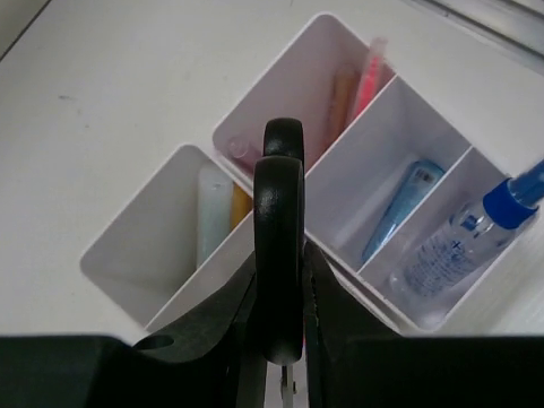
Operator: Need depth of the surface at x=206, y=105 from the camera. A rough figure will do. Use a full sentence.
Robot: Measured from the camera, the surface at x=206, y=105 is 41 cm away.
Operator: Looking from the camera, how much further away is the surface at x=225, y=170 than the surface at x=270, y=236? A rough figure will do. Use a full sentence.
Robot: How much farther the surface at x=225, y=170 is than the surface at x=270, y=236 from the camera: 14 cm.
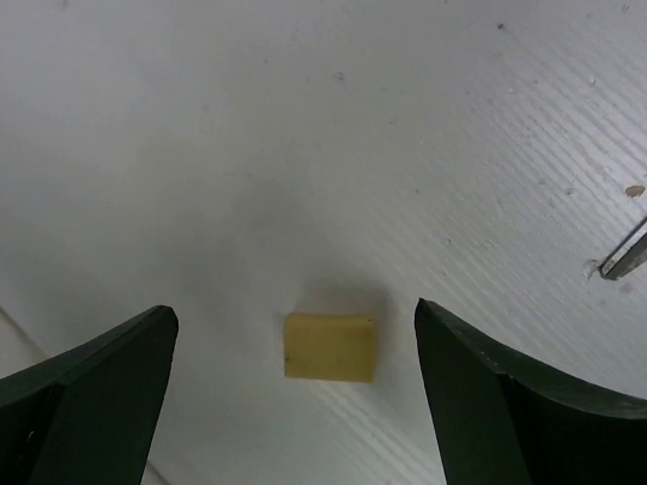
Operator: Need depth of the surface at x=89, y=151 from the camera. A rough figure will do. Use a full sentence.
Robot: Measured from the camera, the surface at x=89, y=151 is 18 cm away.
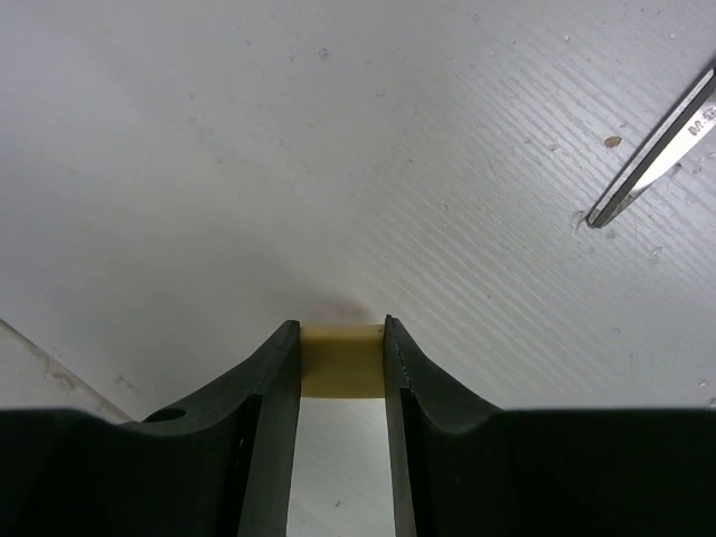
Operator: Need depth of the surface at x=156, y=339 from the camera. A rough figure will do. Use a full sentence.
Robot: Measured from the camera, the surface at x=156, y=339 is 18 cm away.
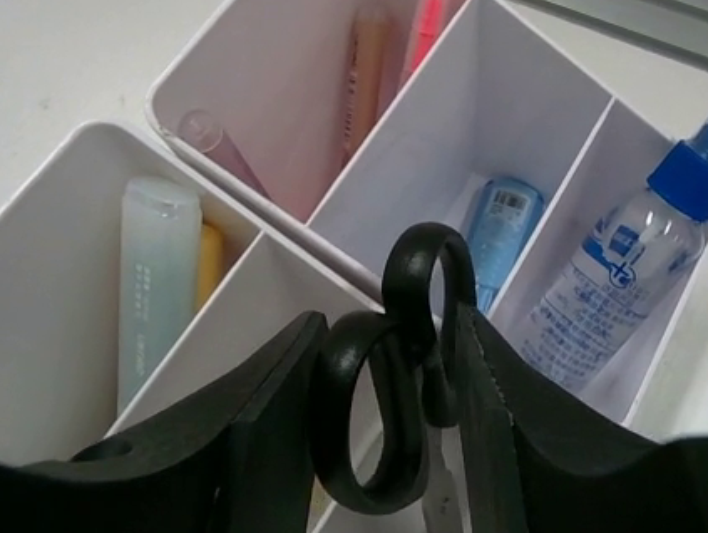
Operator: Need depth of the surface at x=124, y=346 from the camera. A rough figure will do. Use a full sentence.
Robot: Measured from the camera, the surface at x=124, y=346 is 20 cm away.
